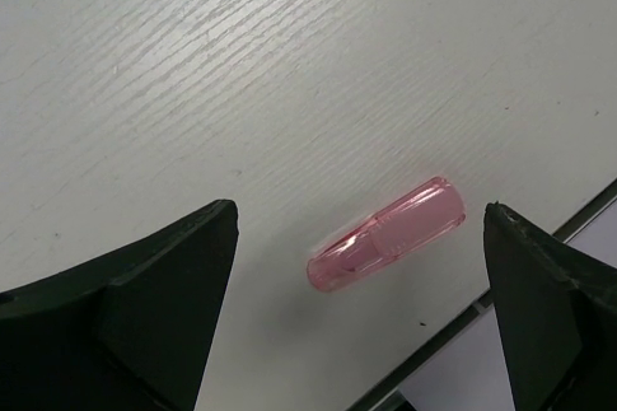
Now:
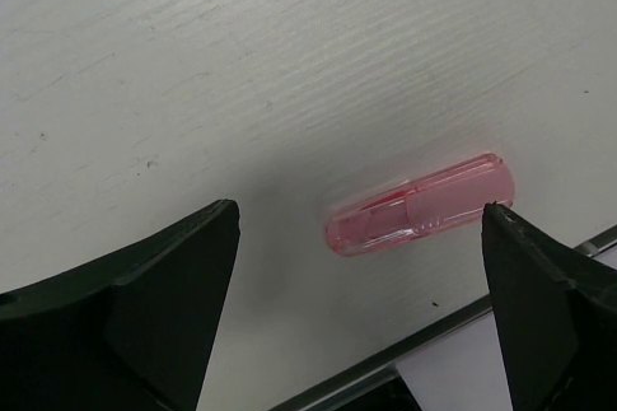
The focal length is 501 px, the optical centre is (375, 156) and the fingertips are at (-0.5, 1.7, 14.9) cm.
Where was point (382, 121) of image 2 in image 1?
[337, 168]
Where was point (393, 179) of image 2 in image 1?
[358, 216]
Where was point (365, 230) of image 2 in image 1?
[342, 265]
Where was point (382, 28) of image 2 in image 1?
[319, 92]
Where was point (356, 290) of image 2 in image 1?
[347, 323]
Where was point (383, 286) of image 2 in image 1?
[371, 315]
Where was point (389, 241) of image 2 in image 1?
[365, 270]
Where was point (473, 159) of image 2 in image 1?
[423, 185]
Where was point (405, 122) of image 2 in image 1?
[357, 165]
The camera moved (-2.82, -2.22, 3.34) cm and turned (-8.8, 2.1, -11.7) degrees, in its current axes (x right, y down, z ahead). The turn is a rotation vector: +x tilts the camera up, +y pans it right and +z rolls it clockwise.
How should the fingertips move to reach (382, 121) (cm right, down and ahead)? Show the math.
Match in image 1: (337, 168)
Lens distortion: small
Without the rotation = (337, 168) rotated by (8.8, -2.1, 11.7) degrees = (324, 81)
Disparity in x = 324 - 382 = -58 px
Pixels from centre = 324 - 375 = -51 px
Depth = (focal length * move right - pixels from centre * move ahead) / disparity = (501 * (-2.82) - (-51) * 3.34) / (-58) = (-1412.82 - (-170.34)) / (-58) = -1242.48 / (-58) = 21.4 cm
Right of the camera = (x - centre x) * depth / focal length = (382 - 375) * 21.4 / 501 = 0.3 cm
Down from the camera = (y - centre y) * depth / focal length = (121 - 156) * 21.4 / 501 = -1.5 cm
From the fingertips = (right, down, depth) - fingertips = (0.3, -1.5, 21.4) - (-0.5, 1.7, 14.9) = (0.8, -3.2, 6.5) cm
Would the fingertips close on that exact spot? no
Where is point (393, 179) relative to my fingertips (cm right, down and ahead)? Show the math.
Match in image 1: (358, 216)
Lens distortion: small
Without the rotation = (358, 216) rotated by (8.8, -2.1, 11.7) degrees = (336, 133)
Disparity in x = 336 - 393 = -57 px
Pixels from centre = 336 - 375 = -39 px
Depth = (focal length * move right - pixels from centre * move ahead) / disparity = (501 * (-2.82) - (-39) * 3.34) / (-57) = (-1412.82 - (-130.26)) / (-57) = -1282.56 / (-57) = 22.5 cm
Right of the camera = (x - centre x) * depth / focal length = (393 - 375) * 22.5 / 501 = 0.8 cm
Down from the camera = (y - centre y) * depth / focal length = (179 - 156) * 22.5 / 501 = 1.0 cm
From the fingertips = (right, down, depth) - fingertips = (0.8, 1.0, 22.5) - (-0.5, 1.7, 14.9) = (1.3, -0.7, 7.6) cm
Would the fingertips close on that exact spot? no
